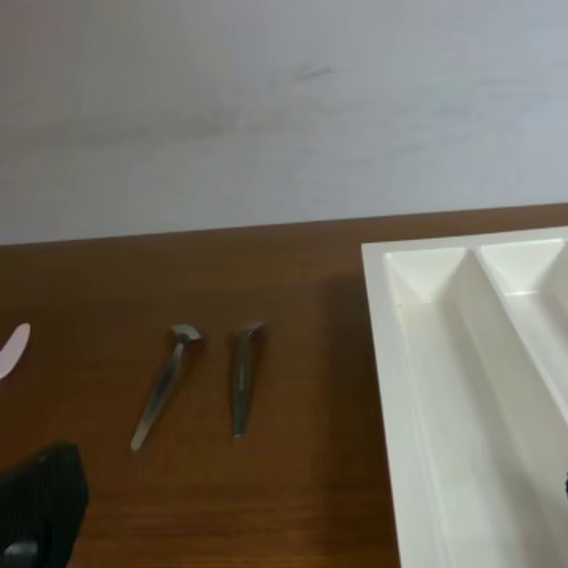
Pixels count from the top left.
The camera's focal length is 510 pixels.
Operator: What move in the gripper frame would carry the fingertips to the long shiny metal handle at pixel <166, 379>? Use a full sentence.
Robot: You'd move 125 mm to the left, 162 mm down and 246 mm forward.
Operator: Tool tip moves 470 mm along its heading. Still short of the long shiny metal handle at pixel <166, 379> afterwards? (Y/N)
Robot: N
